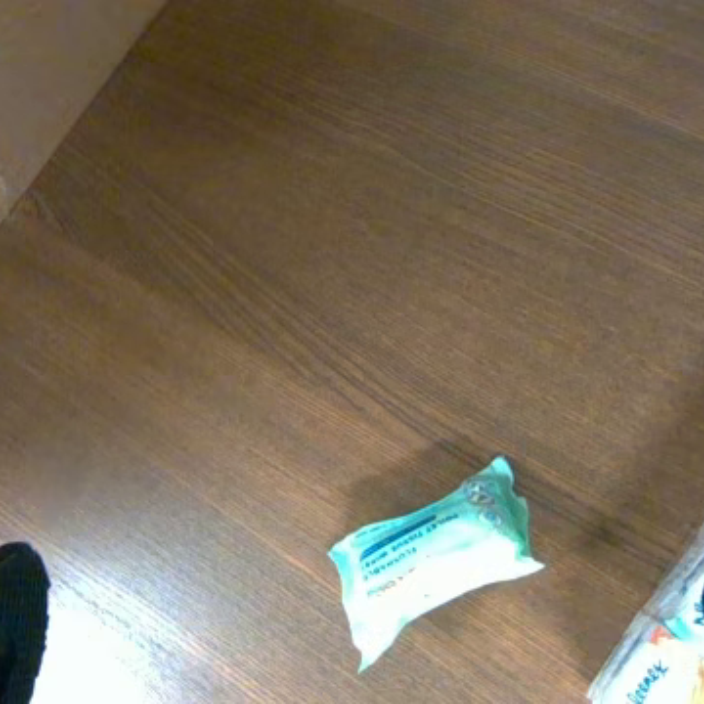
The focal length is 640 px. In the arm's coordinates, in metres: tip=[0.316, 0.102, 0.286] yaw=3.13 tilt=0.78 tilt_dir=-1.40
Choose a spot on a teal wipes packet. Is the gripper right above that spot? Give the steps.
Teal wipes packet: pixel (431, 554)
Spot straight below the gripper: (483, 563)
Gap right in the picture: about -0.027 m
Gap up in the picture: about 0.005 m
Picture right, in the arm's axes = (cos(yaw), sin(yaw)) = (cos(3.13), sin(3.13)) = (-1.000, 0.012)
Picture up, in the arm's axes = (-sin(yaw), cos(yaw)) = (-0.012, -1.000)
Move = gap right * picture right + gap up * picture up = -0.027 * (-1.000, 0.012) + 0.005 * (-0.012, -1.000) = (0.027, -0.005) m
Goal = tip + move = (0.316, 0.102) + (0.027, -0.005) = (0.343, 0.097) m
Distance to move = sqrt(0.027^2 + (-0.005)^2) = 0.027 m
Lined up (within 0.02 m)? 0.027 >= 0.02, so no
